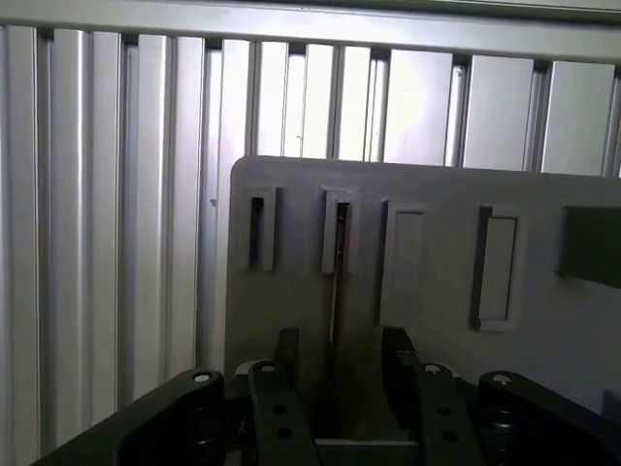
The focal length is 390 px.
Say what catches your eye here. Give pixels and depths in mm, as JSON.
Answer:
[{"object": "raised grey slotted block", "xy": [338, 208], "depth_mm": 163}, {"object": "flat grey plastic holder plate", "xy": [428, 208], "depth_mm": 178}]

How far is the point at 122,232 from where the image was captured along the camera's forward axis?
18.9cm

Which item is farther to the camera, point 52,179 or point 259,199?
point 52,179

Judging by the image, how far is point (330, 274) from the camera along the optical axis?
0.593 ft

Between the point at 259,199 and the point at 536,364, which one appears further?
the point at 536,364

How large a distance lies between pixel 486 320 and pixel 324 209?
92mm

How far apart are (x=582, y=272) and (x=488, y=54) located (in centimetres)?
11.0

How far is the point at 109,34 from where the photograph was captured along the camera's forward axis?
0.587 ft

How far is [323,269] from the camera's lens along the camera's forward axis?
0.169 m

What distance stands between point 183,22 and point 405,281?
0.158m

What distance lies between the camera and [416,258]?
175 millimetres

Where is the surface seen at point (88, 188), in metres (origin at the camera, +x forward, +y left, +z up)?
(0.186, 0.109, 0.024)

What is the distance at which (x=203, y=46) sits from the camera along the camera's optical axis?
0.180 metres

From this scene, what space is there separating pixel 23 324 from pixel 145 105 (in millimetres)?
127

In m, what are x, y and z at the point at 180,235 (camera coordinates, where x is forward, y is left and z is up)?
(0.189, 0.064, 0.001)

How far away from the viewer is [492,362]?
7.38 inches

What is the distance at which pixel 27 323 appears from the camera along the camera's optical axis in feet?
0.631
